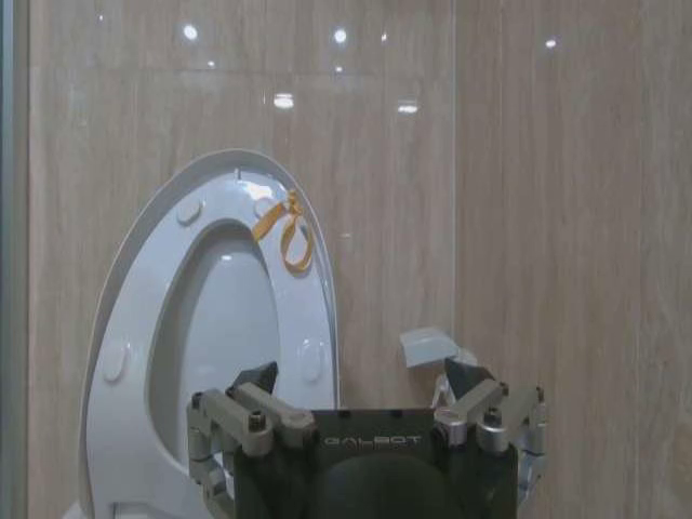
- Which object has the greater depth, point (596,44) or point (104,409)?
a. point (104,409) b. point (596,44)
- a.
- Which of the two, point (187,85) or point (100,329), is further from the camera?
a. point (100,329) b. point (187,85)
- b.
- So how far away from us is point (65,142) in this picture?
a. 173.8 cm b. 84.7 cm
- b.
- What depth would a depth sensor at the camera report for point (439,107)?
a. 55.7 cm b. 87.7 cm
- b.
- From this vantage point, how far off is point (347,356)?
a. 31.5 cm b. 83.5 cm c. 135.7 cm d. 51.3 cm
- b.
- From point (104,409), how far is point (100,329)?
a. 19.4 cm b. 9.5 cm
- b.
